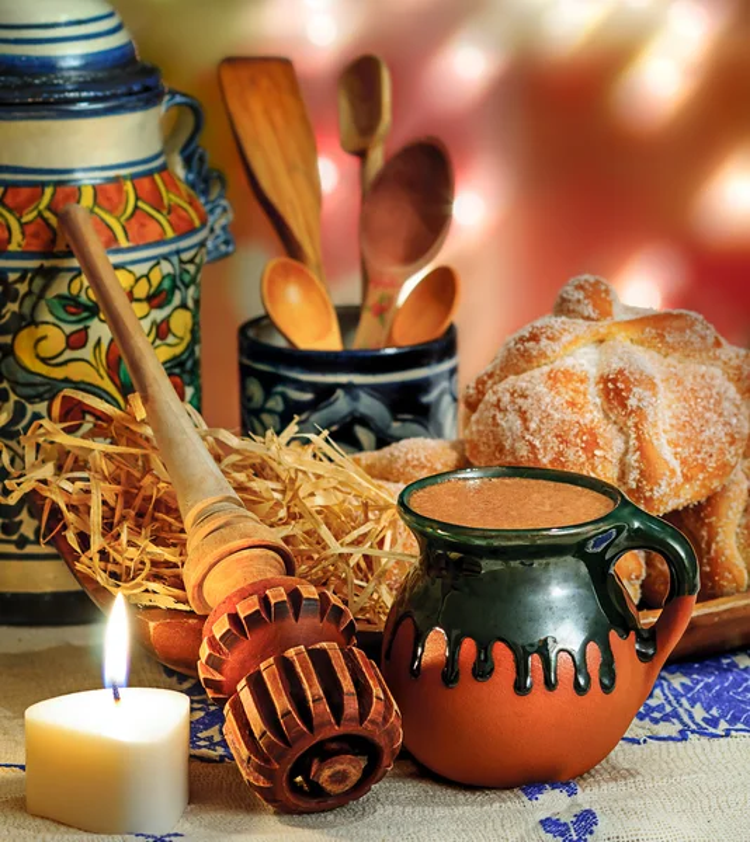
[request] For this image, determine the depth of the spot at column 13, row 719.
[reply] 78 cm from the camera.
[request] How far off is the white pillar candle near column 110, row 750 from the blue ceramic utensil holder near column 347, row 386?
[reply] Best guess: 26 cm.
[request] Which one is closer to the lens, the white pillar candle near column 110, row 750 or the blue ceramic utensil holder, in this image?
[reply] The white pillar candle is closer to the camera.
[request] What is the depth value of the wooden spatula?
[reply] The depth is 97 cm.
